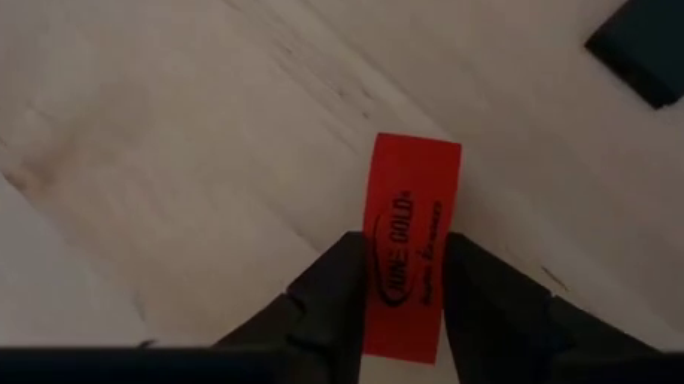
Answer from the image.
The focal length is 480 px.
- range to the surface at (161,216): 14.2 cm
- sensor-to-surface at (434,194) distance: 10.2 cm
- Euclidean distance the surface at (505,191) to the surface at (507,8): 5.0 cm
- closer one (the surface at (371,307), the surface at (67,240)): the surface at (371,307)
